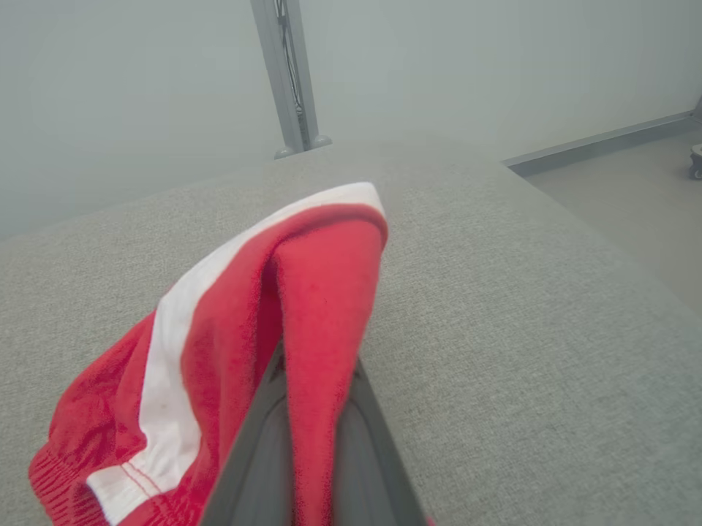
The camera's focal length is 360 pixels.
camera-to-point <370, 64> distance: 58.9 centimeters
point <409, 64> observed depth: 61.1 centimeters
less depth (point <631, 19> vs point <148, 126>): point <148, 126>
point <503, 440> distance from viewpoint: 15.5 centimeters
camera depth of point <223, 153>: 59.7 centimeters
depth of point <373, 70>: 59.7 centimeters
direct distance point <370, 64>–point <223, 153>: 28.3 centimeters
